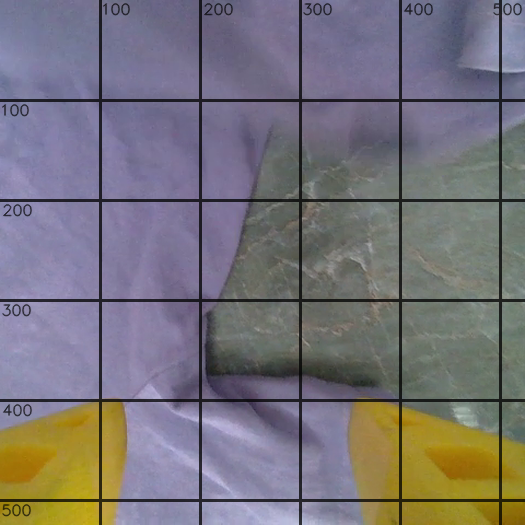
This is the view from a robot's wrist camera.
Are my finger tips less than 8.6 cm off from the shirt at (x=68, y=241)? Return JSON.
{"answer": false}
